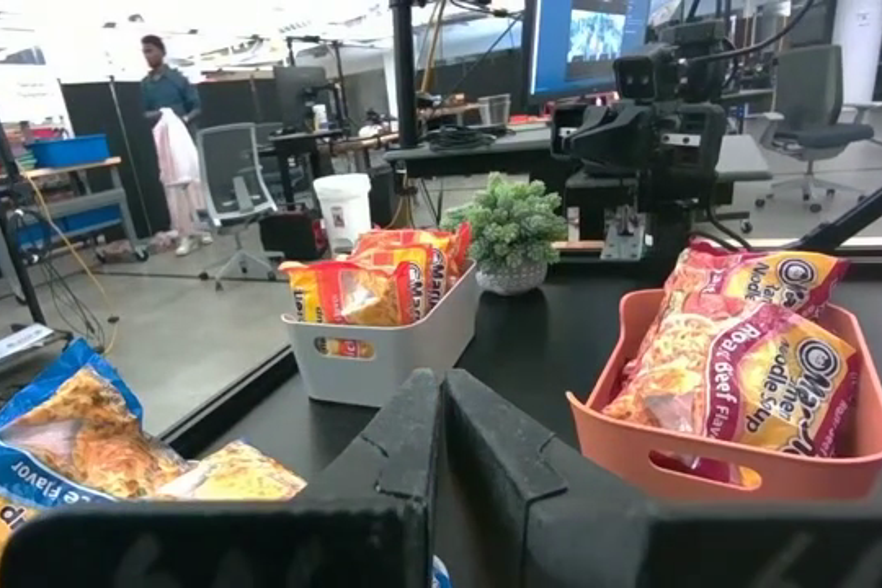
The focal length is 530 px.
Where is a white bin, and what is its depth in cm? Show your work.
Position in the image: (342, 190)
Opposite edges: (324, 216), (368, 209)
Apparent size = sqrt((368 - 324)^2 + (216 - 209)^2) = 45 px
True size ≈ 34.8 cm
Distance = focal length * true size / apparent size = 530 * 34.8 / 45 = 409.9 cm
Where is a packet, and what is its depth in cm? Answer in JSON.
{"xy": [743, 378], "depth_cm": 27.7}
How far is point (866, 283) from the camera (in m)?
0.573
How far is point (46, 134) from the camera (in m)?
4.595
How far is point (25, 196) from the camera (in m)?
2.757
